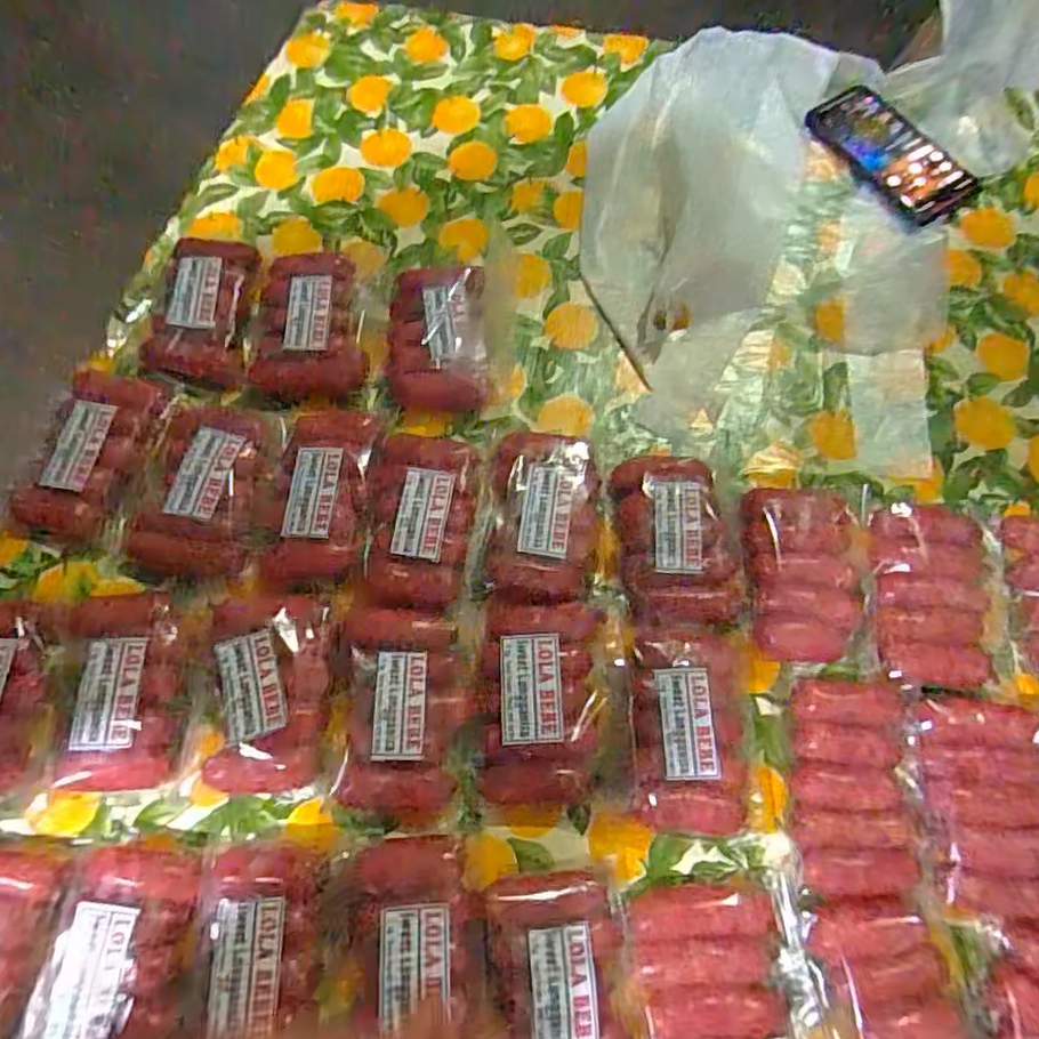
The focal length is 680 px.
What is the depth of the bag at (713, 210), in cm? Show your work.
Opposite edges: (827, 47), (650, 391)
Physical size parallel to the image plane: about 35.3 cm
Size in the image = sqrt((827 - 650)^2 + (391 - 47)^2) = 387 px
Distance = focal length * physical size / size in the image = 680 * 35.3 / 387 = 62.0 cm
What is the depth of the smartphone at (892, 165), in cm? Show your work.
Opposite edges: (825, 101), (953, 213)
Physical size parallel to the image plane: about 16.4 cm
Size in the image = sqrt((953 - 825)^2 + (213 - 101)^2) = 170 px
Distance = focal length * physical size / size in the image = 680 * 16.4 / 170 = 65.6 cm
